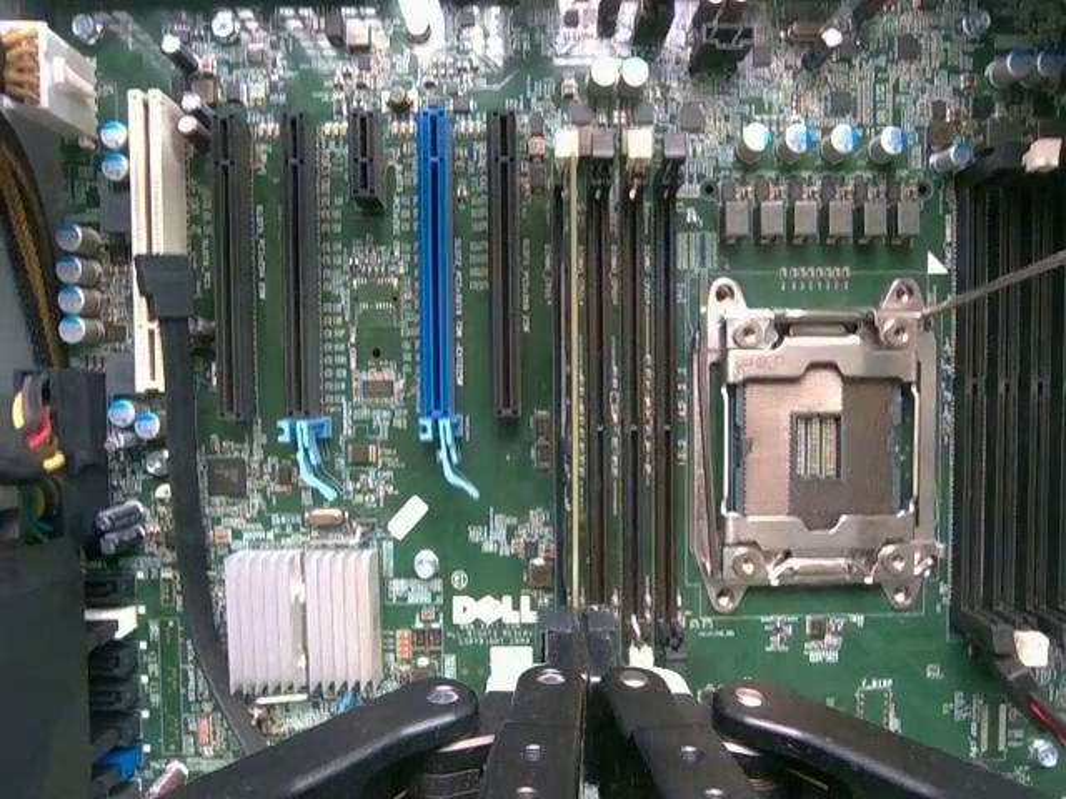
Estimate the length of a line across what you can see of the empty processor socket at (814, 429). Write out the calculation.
Real span: about 8.3 cm
Endpoints: (812, 312), (817, 584)
Span in pixels = sqrt((817 - 812)^2 + (584 - 312)^2) = 272 px
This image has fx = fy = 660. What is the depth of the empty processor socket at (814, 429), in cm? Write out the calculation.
Distance = focal length * real span / span in pixels = 660 * 8.3 / 272 = 20.1 cm
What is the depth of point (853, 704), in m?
0.21
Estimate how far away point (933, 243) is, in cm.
20.1
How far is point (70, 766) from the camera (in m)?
0.17
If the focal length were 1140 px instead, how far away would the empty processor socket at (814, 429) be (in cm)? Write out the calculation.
Distance = focal length * real span / span in pixels = 1140 * 8.3 / 272 = 34.8 cm
